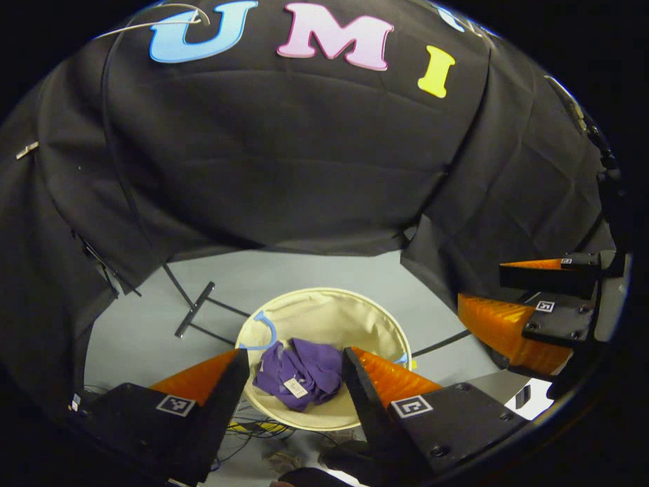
Question: Which would the camera see as farther away: the grey floor @ (144, 335) or the laundry hamper @ (333, 304)?
Answer: The grey floor

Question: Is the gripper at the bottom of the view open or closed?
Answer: The gripper is open, with a gap between its two fingers.

Question: What is the direct line distance between the grey floor @ (144, 335) and the purple clothes @ (300, 373)?
Answer: Roughly 66.2cm

Question: The spot at (435, 309) is how far from the camera?
Answer: Roughly 99.4cm

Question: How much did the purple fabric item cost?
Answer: The photo can't tell.

Question: From the viewpoint of this shot, is the purple clothes @ (300, 373) under 80cm away? True or false?
Answer: True

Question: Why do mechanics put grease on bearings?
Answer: Grease reduces friction and wear so the bearings turn smoothly and last longer.

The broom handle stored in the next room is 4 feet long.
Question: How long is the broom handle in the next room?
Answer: 4 feet

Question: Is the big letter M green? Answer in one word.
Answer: No

